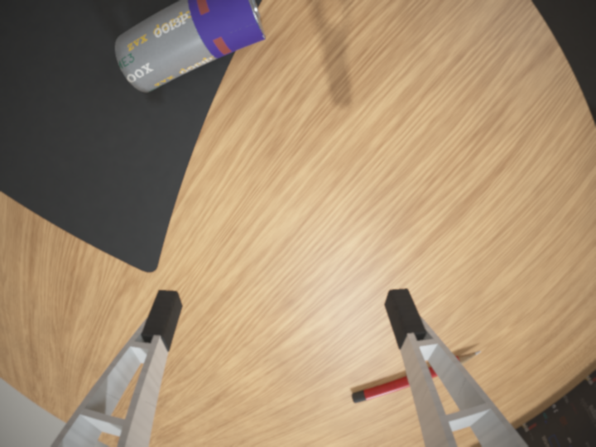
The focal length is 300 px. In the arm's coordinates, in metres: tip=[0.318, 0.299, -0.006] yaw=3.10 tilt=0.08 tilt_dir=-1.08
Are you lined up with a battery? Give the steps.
Battery: pixel (185, 39)
Where the gripper would land: (287, 220)
Error right in the picture ≈ -0.040 m
Error up in the picture ≈ 0.097 m
Picture right, in the arm's axes = (cos(yaw), sin(yaw)) = (cos(3.10), sin(3.10)) = (-0.999, 0.042)
Picture up, in the arm's axes = (-sin(yaw), cos(yaw)) = (-0.042, -0.999)
Move = error right * picture right + error up * picture up = -0.040 * (-0.999, 0.042) + 0.097 * (-0.042, -0.999) = (0.036, -0.099) m
New position = tip + move = (0.318, 0.299) + (0.036, -0.099) = (0.354, 0.200) m
Length of the move = sqrt(0.036^2 + (-0.099)^2) = 0.105 m
Lined up (within 0.02 m)? 0.105 >= 0.02, so no
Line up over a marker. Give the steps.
Marker: pixel (397, 383)
Where the gripper would land: (287, 220)
Error right in the picture ≈ 0.106 m
Error up in the picture ≈ -0.173 m
Picture right, in the arm's axes = (cos(yaw), sin(yaw)) = (cos(3.10), sin(3.10)) = (-0.999, 0.042)
Picture up, in the arm's axes = (-sin(yaw), cos(yaw)) = (-0.042, -0.999)
Move = error right * picture right + error up * picture up = 0.106 * (-0.999, 0.042) + (-0.173) * (-0.042, -0.999) = (-0.099, 0.177) m
New position = tip + move = (0.318, 0.299) + (-0.099, 0.177) = (0.219, 0.476) m
Length of the move = sqrt((-0.099)^2 + 0.177^2) = 0.203 m
Lined up before moving (within 0.02 m)? 0.203 >= 0.02, so no
